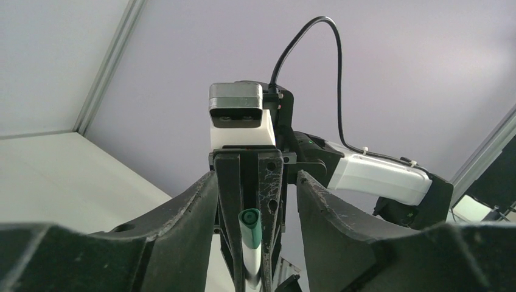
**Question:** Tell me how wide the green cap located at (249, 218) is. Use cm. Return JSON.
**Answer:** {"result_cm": 1.2}

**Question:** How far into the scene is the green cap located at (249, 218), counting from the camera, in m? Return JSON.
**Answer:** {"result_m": 0.147}

